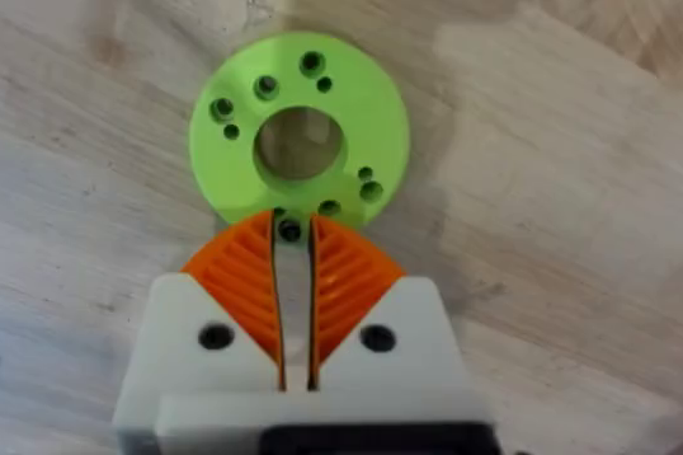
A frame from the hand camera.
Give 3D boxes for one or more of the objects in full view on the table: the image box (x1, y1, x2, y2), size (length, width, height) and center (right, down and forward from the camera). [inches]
1. green plastic ring: [189, 32, 410, 228]; [3.4, 3.0, 0.8]; [-0.7, -1.6, 7.6] in

